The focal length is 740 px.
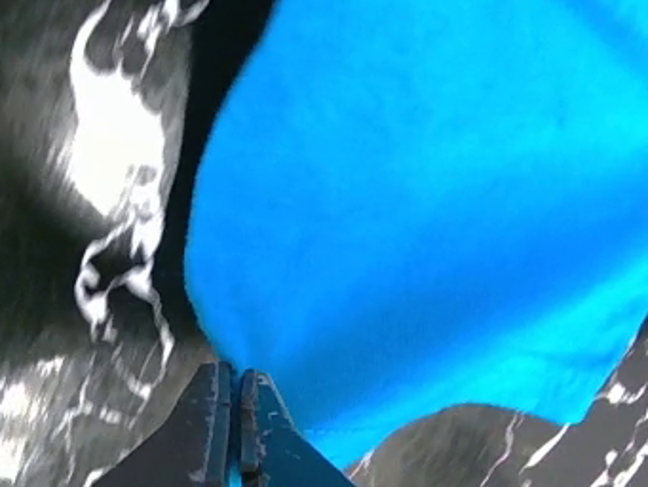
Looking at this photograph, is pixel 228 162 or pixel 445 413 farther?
pixel 445 413

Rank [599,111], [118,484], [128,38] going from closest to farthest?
1. [118,484]
2. [128,38]
3. [599,111]

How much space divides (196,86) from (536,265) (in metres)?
0.104

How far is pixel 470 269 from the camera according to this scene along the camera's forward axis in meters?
0.199

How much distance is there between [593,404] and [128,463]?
20.1 cm

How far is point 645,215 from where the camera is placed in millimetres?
224

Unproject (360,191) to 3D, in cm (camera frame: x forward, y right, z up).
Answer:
(18.5, 0.8, 1.3)

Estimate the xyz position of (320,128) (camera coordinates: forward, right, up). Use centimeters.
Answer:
(17.8, -0.1, 2.7)

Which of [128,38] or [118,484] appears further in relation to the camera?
[128,38]

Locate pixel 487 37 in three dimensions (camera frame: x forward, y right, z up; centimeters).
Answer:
(18.9, 3.9, 5.0)

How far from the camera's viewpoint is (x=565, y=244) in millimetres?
212

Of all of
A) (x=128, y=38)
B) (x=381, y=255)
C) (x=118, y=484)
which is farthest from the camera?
(x=381, y=255)

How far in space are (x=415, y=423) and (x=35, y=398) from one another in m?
0.111

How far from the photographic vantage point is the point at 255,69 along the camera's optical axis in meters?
0.170

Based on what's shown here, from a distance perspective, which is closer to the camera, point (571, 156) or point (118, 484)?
point (118, 484)

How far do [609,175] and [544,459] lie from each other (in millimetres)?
98

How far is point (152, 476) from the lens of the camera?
0.087 m

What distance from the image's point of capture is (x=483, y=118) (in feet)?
0.640

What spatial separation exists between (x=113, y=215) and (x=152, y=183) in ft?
0.039

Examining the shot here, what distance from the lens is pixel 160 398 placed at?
0.598 feet

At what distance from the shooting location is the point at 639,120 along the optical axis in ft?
0.711

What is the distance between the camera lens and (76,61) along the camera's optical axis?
155mm
